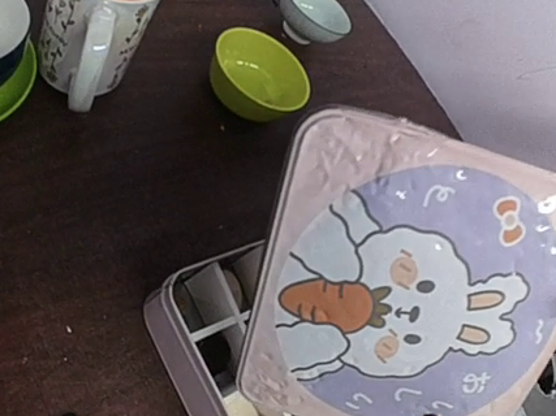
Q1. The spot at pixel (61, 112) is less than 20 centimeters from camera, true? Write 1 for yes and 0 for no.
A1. 0

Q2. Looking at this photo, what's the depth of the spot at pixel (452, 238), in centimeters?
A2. Somewhere near 18.6 centimeters.

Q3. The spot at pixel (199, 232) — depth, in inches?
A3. Approximately 14.6 inches.

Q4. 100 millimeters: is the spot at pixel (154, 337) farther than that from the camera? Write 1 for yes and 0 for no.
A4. 1

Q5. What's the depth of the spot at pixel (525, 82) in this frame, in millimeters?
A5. 710 millimeters.

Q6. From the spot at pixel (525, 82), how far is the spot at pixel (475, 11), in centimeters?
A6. Close to 16.6 centimeters.

